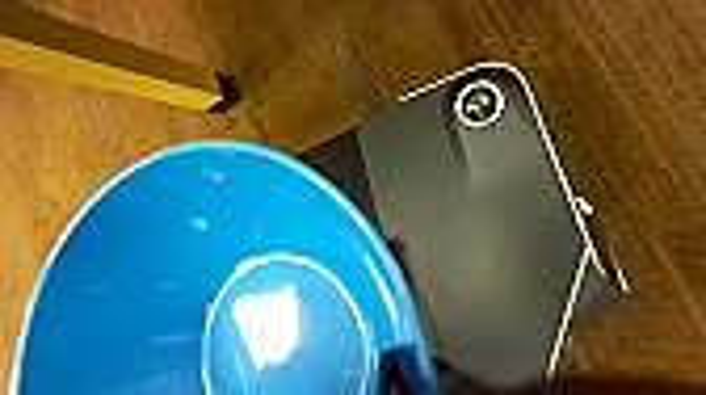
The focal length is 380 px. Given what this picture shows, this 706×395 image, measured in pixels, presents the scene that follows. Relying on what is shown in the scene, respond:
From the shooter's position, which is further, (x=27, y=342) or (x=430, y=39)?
(x=430, y=39)

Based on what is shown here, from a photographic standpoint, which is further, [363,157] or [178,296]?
[363,157]

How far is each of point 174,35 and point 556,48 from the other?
1.037 m

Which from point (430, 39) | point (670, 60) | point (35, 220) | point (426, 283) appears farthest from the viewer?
point (35, 220)

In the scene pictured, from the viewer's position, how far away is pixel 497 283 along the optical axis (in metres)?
0.435

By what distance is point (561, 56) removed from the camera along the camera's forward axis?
0.649 metres

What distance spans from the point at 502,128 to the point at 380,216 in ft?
0.617

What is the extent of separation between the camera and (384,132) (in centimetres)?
52.3

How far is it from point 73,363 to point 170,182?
0.276 ft

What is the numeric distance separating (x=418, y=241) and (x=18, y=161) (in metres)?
1.965

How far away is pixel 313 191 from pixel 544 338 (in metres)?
0.371

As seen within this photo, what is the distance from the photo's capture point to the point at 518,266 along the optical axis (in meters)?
0.424

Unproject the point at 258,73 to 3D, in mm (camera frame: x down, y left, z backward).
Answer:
(-320, 241, -978)

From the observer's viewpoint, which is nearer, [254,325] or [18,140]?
[254,325]

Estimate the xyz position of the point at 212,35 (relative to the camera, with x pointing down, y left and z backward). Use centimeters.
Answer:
(-45.3, 39.0, -105.9)

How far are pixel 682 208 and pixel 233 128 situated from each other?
0.962 metres

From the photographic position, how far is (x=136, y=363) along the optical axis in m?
0.169

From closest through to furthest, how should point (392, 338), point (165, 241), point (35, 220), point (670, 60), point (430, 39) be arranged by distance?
point (392, 338), point (165, 241), point (670, 60), point (430, 39), point (35, 220)

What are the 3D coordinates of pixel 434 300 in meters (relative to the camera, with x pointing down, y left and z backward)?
(0.128, -0.102, -0.469)

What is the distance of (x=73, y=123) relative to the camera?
4.715ft

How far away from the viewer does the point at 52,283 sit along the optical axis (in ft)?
0.519

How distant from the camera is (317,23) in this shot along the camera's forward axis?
886 mm

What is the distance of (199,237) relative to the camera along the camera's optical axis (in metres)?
0.182
